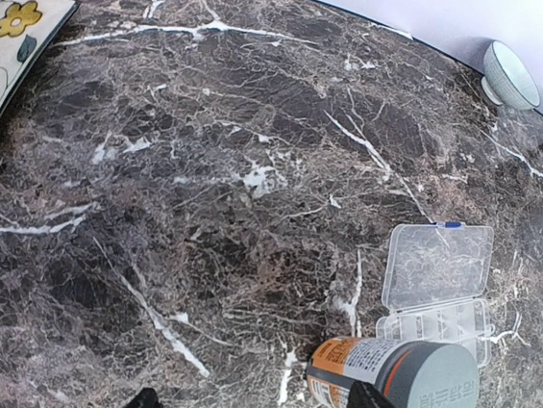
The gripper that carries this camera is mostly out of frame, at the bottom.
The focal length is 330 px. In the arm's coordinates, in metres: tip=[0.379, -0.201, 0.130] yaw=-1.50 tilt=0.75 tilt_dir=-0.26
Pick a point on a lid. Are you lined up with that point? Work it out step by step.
Lid: pixel (438, 261)
Going straight down, the gripper lands at: (206, 361)
Gap right in the image ≈ 0.206 m
Gap up in the image ≈ 0.069 m
Image right, in the arm's axes = (cos(yaw), sin(yaw)) = (cos(-1.50), sin(-1.50)) = (0.071, -0.997)
Image up, in the arm's axes = (-sin(yaw), cos(yaw)) = (0.997, 0.071)
Move = gap right × image right + gap up × image up = 0.206 × (0.071, -0.997) + 0.069 × (0.997, 0.071) = (0.083, -0.200) m
Goal = tip + move = (0.379, -0.201) + (0.083, -0.200) = (0.462, -0.401) m
Distance to move = √(0.083² + (-0.200)²) = 0.217 m
Lined up (within 0.02 m)? 0.217 ≥ 0.02, so no
